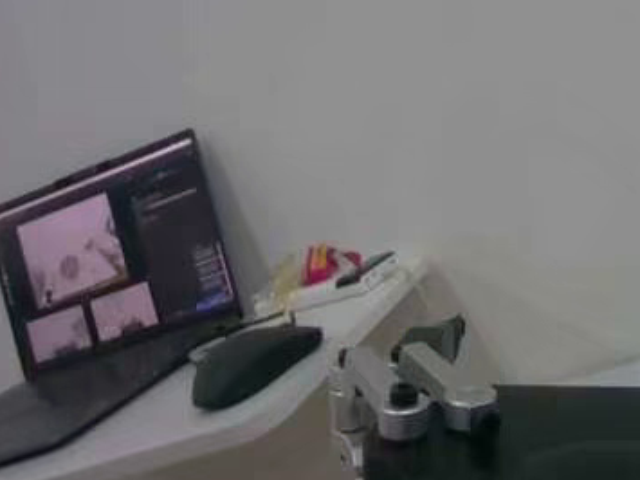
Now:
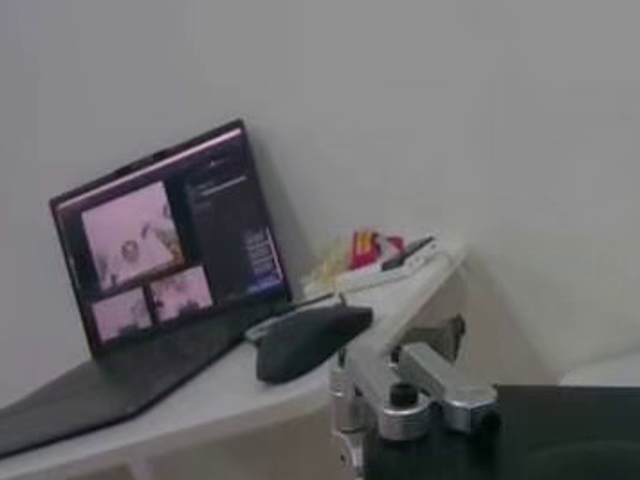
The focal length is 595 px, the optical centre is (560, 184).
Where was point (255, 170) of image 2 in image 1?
[206, 182]
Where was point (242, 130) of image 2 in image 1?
[193, 141]
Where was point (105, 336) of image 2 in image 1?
[40, 357]
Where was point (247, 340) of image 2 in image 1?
[190, 361]
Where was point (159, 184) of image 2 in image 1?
[103, 196]
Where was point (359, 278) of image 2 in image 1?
[313, 295]
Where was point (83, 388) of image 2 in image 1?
[14, 414]
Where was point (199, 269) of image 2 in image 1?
[144, 286]
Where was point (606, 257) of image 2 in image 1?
[570, 273]
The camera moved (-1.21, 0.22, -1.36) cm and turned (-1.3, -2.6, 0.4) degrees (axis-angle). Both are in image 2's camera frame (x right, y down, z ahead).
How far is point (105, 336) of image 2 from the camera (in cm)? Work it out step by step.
Same point in image 1: (40, 357)
Lens distortion: too large to triangulate
Estimated depth ~ 83.6 cm
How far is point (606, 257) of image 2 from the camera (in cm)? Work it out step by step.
Same point in image 1: (570, 273)
Lens distortion: small
With the camera's turn undone = (570, 273) rotated by (1.3, 2.6, -0.4) degrees = (598, 259)
Parallax in x = 598 - 606 = -8 px, too small to triangulate
Estimated depth ~ 74.0 cm
